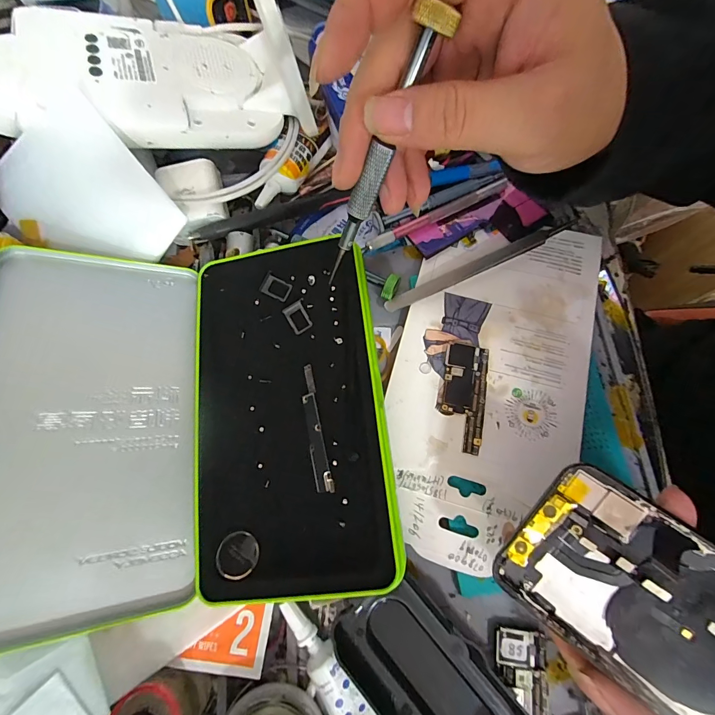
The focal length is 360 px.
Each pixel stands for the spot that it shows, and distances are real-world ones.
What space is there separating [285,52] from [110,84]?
108 mm

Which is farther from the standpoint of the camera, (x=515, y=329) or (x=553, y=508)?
(x=515, y=329)

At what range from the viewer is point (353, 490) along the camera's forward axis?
18.4 cm

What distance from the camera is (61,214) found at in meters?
0.220

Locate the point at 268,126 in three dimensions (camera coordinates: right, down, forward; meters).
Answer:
(-0.062, -0.161, 0.253)

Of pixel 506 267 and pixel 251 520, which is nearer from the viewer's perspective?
pixel 251 520

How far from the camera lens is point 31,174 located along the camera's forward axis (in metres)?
0.212

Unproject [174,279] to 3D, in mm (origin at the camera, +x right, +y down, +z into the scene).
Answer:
(-118, -50, 235)

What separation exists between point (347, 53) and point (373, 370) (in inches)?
5.29

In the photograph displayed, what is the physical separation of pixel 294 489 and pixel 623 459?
0.197 m

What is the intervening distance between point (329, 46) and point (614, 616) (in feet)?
0.816

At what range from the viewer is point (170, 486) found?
0.200 m

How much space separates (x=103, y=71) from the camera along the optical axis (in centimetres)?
21.7

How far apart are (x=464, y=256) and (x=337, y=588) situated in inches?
8.61

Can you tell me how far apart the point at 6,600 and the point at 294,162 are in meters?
0.285

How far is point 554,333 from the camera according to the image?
23.9 centimetres

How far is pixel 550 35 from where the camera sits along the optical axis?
12.6 centimetres

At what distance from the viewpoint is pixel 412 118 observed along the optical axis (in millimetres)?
142

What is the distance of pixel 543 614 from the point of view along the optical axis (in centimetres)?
16.1

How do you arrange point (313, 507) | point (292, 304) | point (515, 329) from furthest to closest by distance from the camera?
point (515, 329), point (292, 304), point (313, 507)

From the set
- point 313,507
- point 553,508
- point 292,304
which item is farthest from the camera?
point 292,304

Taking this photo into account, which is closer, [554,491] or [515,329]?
[554,491]

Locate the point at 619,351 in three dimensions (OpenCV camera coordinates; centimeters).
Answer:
(17.8, -0.4, 24.8)
